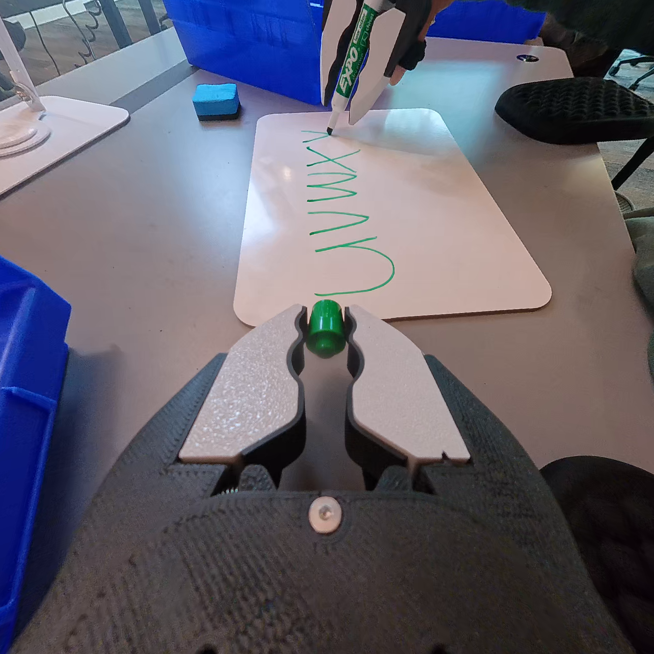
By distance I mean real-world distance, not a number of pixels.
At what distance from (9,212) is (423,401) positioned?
1.262 feet

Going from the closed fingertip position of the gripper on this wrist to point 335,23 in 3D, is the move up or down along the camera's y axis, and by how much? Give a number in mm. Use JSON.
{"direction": "up", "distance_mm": 277}

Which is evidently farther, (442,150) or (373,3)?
(442,150)

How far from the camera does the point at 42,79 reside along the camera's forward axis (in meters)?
2.099

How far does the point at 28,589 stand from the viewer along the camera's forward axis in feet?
0.384

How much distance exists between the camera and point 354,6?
0.245 meters

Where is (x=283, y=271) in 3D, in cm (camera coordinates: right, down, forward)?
(-3.4, -4.3, 21.2)

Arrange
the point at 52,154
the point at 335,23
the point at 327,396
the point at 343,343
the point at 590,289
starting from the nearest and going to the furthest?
1. the point at 343,343
2. the point at 327,396
3. the point at 590,289
4. the point at 335,23
5. the point at 52,154

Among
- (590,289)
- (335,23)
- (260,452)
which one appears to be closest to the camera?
(260,452)

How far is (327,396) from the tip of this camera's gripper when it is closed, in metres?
0.053

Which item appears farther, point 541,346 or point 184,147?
point 184,147

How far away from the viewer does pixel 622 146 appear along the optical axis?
1674 mm

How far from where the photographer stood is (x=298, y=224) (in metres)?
0.241

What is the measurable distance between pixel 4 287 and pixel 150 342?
0.070 meters

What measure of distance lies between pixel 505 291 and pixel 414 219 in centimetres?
9.7

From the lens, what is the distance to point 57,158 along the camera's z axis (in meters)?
0.293

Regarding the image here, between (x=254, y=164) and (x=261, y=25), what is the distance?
0.197 m

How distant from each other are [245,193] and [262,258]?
9.3 cm

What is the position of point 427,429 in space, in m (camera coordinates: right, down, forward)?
(0.026, 0.026, 0.070)

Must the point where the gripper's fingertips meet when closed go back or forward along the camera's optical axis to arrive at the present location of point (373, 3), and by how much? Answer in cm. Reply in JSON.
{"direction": "forward", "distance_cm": 9.2}

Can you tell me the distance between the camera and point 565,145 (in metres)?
0.312

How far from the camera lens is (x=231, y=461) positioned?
2.46 inches

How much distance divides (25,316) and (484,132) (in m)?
0.450

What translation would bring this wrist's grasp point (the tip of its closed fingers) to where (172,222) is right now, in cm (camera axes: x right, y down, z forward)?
(-13.8, -8.4, 10.0)

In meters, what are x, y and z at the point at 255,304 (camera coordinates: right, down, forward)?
(-0.051, -0.016, 0.196)

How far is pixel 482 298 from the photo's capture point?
0.197 m

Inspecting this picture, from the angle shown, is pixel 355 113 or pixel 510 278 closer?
pixel 510 278
